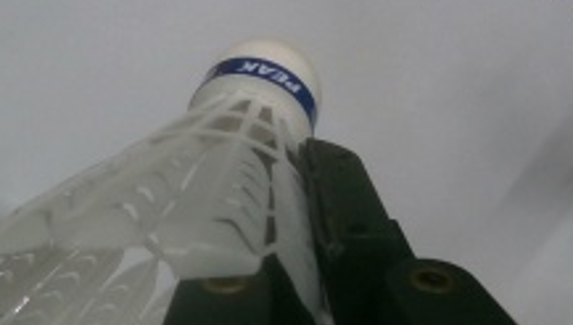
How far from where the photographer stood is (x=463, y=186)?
0.442 metres

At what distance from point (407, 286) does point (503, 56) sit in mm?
469

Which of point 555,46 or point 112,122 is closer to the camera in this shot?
point 112,122

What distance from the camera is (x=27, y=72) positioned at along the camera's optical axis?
0.355 m

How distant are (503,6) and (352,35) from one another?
15.9 centimetres

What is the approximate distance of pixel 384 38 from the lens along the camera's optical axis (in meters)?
0.463

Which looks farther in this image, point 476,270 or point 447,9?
point 447,9

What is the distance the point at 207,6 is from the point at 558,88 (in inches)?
12.14

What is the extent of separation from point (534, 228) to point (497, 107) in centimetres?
10.1

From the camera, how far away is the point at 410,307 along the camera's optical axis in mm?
69

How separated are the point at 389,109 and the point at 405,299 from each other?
14.97 inches

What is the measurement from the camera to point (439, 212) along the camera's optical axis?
1.402 ft

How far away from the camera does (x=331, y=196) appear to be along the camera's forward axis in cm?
9.2

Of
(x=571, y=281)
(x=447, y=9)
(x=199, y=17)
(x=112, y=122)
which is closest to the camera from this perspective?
(x=112, y=122)

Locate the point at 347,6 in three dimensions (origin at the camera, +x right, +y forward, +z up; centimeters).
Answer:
(4.8, 46.1, 12.5)

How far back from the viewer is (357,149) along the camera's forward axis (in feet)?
1.382

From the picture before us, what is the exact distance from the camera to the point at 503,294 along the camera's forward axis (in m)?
0.423

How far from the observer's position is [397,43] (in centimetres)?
46.5

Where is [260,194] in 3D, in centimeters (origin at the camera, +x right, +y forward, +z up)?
(-0.4, 9.4, -0.5)

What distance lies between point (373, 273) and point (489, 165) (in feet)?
1.328

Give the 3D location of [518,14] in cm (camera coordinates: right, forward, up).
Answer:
(20.5, 52.2, 13.1)

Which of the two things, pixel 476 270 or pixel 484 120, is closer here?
pixel 476 270

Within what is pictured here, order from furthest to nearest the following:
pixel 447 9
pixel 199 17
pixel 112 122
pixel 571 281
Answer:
pixel 447 9 > pixel 571 281 > pixel 199 17 > pixel 112 122
